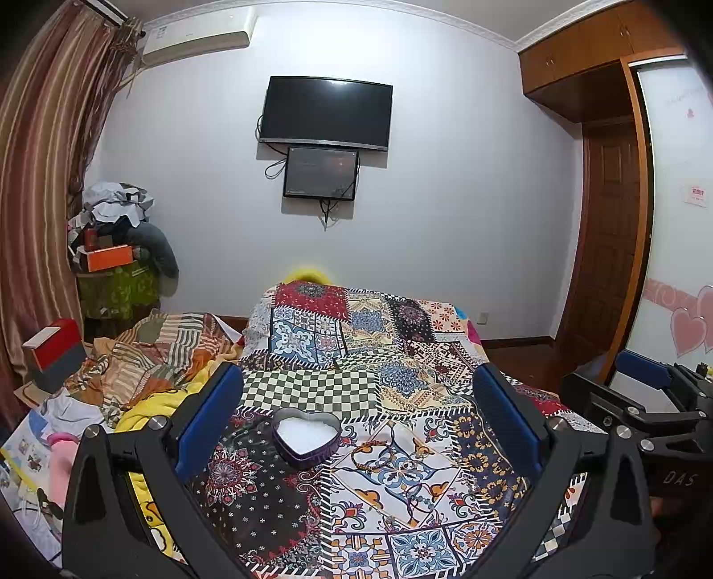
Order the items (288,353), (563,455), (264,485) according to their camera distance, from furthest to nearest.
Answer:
(288,353)
(264,485)
(563,455)

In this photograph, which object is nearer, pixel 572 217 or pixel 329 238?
pixel 329 238

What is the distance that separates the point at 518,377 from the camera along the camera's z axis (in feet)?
5.232

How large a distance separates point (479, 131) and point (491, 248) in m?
0.819

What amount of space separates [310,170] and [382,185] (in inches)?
16.79

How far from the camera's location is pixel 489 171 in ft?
5.158

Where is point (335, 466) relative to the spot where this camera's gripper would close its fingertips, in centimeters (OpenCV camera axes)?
(-2.9, 20.6, 17.8)

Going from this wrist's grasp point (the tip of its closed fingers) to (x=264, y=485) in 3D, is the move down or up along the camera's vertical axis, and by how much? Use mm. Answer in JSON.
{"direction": "down", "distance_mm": 210}

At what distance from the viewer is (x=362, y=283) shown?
168.8 centimetres

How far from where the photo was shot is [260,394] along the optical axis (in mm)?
416

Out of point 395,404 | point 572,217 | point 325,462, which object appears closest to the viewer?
point 325,462

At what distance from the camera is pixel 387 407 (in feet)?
1.368

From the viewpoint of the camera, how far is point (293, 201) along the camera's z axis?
149.1 centimetres

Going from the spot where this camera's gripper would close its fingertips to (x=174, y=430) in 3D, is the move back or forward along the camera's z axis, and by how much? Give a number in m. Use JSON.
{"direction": "back", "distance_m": 0.068}

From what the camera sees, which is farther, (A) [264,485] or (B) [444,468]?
(B) [444,468]

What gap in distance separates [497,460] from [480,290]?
1.658 m

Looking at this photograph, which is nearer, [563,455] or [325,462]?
[563,455]

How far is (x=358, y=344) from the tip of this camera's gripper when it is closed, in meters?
0.632

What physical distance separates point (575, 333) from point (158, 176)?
3.231 m

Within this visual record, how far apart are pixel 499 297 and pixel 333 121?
1.648 metres

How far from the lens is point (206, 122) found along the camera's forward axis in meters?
1.265

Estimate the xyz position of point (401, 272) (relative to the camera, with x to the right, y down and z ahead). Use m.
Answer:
(0.271, -0.089, 1.698)

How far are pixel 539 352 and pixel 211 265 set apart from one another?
2.559 meters

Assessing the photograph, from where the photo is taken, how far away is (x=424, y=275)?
1722mm

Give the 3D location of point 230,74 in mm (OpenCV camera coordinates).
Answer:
(-800, -1339, 1192)

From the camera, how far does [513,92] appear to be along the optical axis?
142.1cm

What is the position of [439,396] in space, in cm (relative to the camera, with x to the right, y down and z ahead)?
(15.5, 20.7, 47.6)
